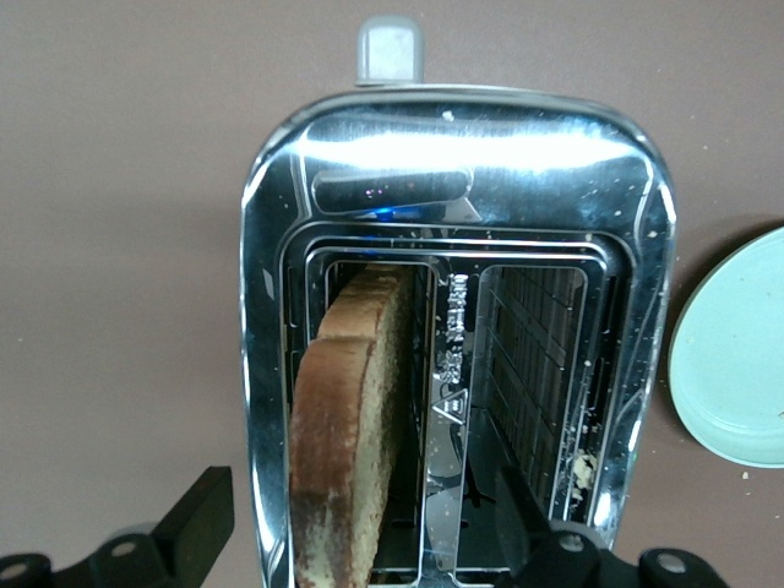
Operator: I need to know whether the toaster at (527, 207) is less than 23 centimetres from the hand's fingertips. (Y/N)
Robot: Y
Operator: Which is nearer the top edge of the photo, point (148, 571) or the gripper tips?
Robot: the gripper tips
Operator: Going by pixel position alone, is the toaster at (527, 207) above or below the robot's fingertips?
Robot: above
